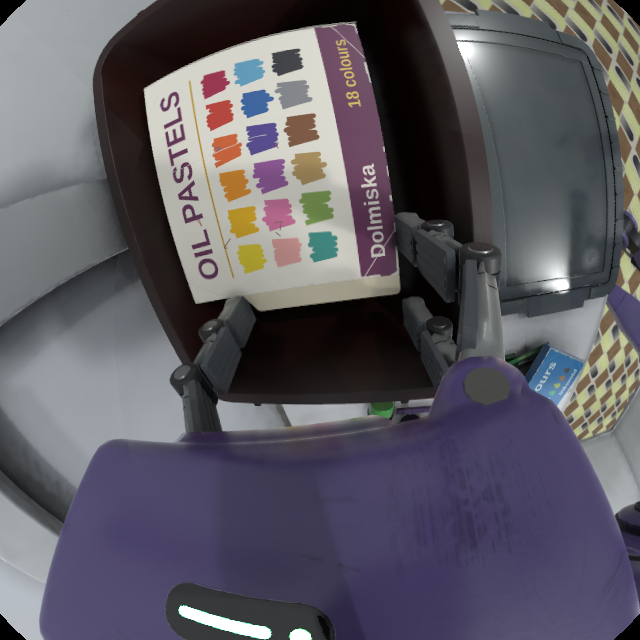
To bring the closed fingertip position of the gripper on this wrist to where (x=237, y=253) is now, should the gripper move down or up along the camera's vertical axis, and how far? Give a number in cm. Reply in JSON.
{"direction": "up", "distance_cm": 2.8}

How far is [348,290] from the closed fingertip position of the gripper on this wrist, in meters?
0.016

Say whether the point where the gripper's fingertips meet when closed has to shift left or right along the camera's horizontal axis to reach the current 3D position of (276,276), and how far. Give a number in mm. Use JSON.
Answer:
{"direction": "left", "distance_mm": 27}

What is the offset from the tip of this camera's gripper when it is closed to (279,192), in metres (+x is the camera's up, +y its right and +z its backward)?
(0.056, -0.023, 0.021)

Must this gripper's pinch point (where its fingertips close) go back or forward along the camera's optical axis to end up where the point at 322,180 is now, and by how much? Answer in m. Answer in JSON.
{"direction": "back", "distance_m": 0.025}

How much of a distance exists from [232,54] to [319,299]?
158 millimetres

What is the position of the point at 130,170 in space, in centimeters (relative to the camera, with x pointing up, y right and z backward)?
(9.9, -12.6, -12.2)

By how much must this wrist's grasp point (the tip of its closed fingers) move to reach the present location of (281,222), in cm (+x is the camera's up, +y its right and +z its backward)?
(4.2, -2.3, 1.4)

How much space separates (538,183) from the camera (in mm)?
157

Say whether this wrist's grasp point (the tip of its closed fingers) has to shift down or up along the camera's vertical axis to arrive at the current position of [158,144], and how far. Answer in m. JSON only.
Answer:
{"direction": "up", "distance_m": 0.093}

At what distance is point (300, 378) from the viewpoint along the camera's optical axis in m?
0.185

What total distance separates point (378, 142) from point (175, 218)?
0.122 m

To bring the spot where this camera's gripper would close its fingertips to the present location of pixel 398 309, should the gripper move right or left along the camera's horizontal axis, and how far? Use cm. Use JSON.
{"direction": "right", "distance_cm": 6.7}

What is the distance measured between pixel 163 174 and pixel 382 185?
0.414 feet

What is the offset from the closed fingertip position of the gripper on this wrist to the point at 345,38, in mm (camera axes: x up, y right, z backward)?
(137, 11, 68)

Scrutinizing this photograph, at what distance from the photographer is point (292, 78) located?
0.094 metres

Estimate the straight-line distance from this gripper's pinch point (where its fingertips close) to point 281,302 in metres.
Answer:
0.027

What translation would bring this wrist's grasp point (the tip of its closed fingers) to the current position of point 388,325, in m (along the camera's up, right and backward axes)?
(-0.015, 0.054, -0.062)

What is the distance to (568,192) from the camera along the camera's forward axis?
14.9cm

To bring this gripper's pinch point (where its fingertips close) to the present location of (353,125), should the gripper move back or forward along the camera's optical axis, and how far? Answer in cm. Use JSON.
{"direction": "back", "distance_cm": 4.1}
